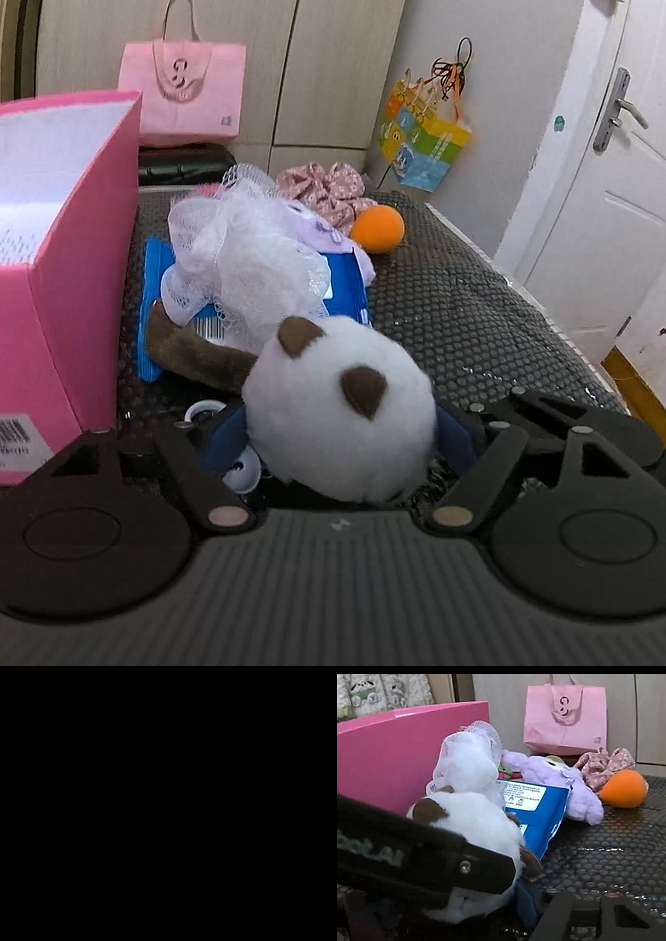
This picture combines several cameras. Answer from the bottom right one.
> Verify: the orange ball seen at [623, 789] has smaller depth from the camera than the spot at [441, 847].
no
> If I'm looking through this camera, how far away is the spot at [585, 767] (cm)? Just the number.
31.4
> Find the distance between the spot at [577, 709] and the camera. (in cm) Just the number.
91.5
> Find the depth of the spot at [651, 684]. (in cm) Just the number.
87.4
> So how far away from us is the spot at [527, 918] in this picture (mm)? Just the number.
105
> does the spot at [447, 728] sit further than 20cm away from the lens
yes
